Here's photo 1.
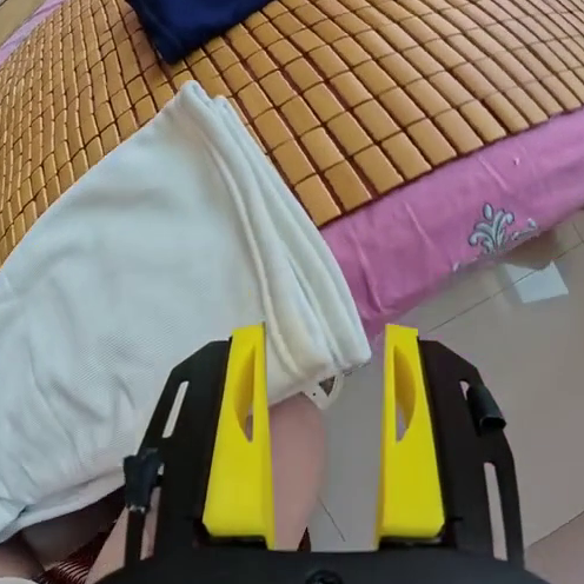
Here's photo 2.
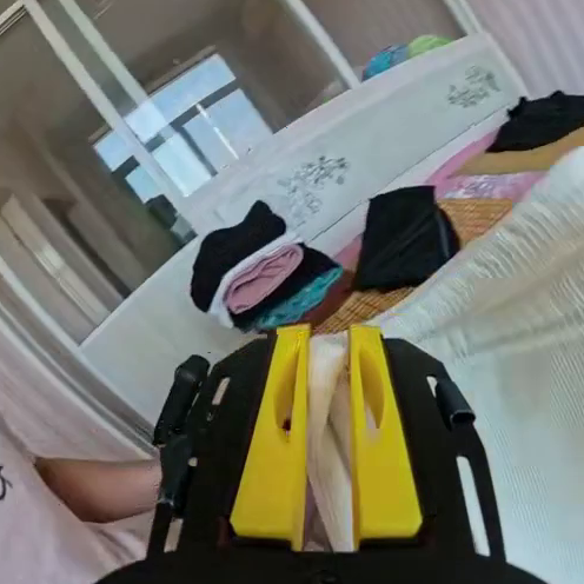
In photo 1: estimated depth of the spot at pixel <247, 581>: 40 millimeters.
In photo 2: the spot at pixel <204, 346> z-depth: 1695 millimeters.
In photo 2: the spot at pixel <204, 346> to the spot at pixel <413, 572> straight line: 1743 millimeters.
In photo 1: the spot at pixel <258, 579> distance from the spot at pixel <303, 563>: 8 millimeters.
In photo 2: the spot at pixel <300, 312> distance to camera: 1155 millimeters.
